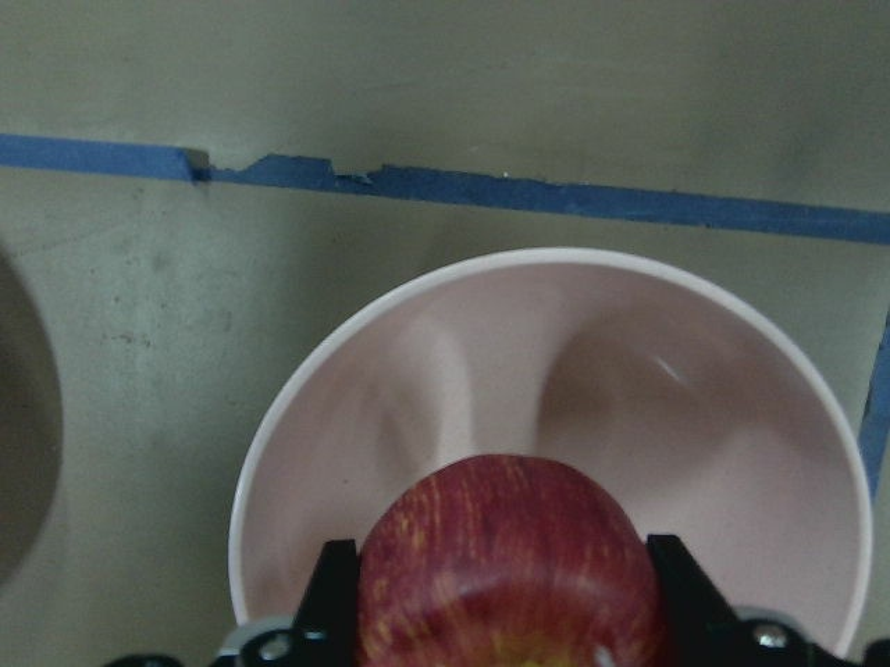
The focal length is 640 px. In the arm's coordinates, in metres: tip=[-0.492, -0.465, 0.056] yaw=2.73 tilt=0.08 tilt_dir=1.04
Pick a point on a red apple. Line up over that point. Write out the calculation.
Red apple: at (505, 562)
Going straight down, the gripper lands at: (486, 472)
Gap right in the image ≈ 0.000 m
Gap up in the image ≈ 0.021 m, ignoring height (the point only appears below the landing spot because of the viewpoint)
Image right, in the arm's axes = (cos(yaw), sin(yaw)) = (cos(2.73), sin(2.73)) = (-0.916, 0.400)
Image up, in the arm's axes = (-sin(yaw), cos(yaw)) = (-0.400, -0.916)
Move = gap right × image right + gap up × image up = 0.000 × (-0.916, 0.400) + 0.021 × (-0.400, -0.916) = (-0.008, -0.019) m
Target = tip + move = (-0.492, -0.465) + (-0.008, -0.019) = (-0.500, -0.484) m
Distance to move = √((-0.008)² + (-0.019)²) = 0.021 m
Lined up before the move (within 0.02 m)? 0.021 ≥ 0.02, so no
